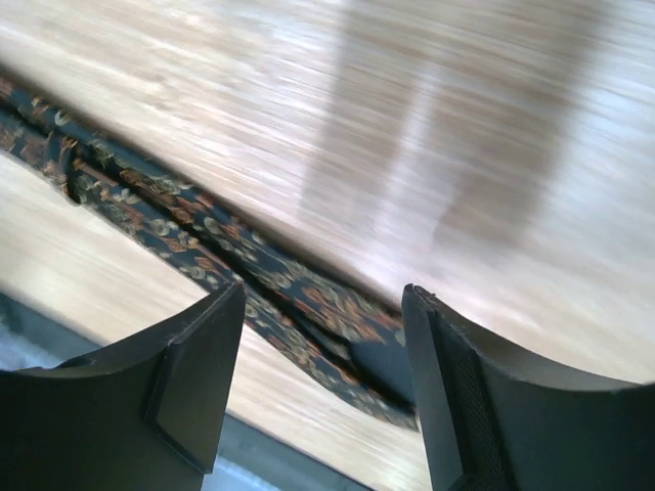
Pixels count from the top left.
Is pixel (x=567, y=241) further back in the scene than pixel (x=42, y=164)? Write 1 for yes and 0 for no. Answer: 0
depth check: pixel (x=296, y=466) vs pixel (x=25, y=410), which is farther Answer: pixel (x=296, y=466)
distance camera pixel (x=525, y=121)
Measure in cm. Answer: 12
